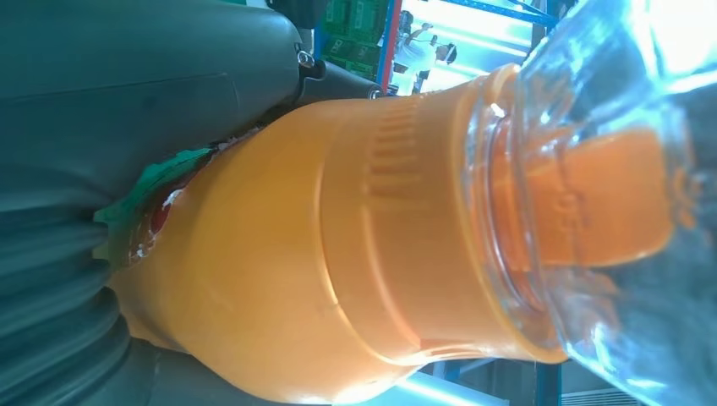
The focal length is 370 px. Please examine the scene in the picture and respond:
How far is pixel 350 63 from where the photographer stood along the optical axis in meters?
2.636
